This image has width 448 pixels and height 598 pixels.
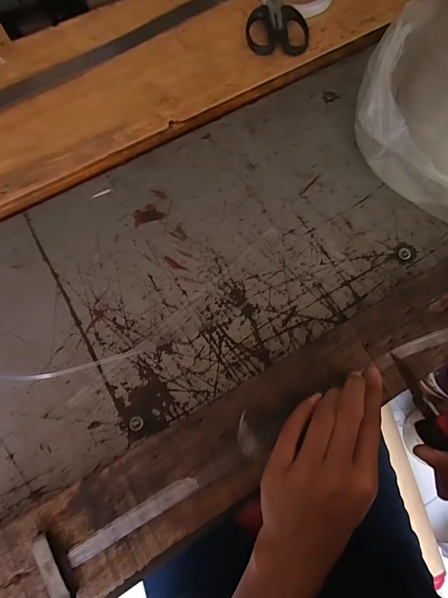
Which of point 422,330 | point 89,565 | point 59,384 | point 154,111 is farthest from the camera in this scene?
point 154,111

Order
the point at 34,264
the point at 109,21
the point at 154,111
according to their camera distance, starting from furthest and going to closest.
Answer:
the point at 109,21, the point at 154,111, the point at 34,264

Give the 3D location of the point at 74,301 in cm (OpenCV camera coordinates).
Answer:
(-14.2, 0.2, 33.5)

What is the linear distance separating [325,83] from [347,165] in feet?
0.396

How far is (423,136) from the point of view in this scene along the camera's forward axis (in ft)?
1.112

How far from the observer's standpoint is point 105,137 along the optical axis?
1.250 ft

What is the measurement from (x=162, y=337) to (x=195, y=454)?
11.3cm

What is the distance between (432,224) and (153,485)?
1.158 feet

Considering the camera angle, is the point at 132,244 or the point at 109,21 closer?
the point at 132,244

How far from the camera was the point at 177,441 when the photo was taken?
0.246 meters

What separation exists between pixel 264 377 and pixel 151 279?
6.00 inches

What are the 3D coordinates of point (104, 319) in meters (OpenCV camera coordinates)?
(-0.112, 0.020, 0.328)

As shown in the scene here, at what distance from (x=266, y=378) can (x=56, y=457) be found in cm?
18.9

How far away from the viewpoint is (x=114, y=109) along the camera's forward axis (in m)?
0.392

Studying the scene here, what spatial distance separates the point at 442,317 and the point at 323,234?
0.445 feet

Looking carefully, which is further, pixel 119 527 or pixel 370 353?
pixel 370 353

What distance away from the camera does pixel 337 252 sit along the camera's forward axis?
34.1 centimetres

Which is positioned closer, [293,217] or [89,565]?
[89,565]

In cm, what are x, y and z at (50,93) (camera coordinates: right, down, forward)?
(-19.8, -23.5, 40.3)

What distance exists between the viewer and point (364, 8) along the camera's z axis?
430 mm

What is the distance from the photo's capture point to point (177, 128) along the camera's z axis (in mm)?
389

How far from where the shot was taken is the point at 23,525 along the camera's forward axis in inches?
9.21

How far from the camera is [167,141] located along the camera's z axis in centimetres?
39.4
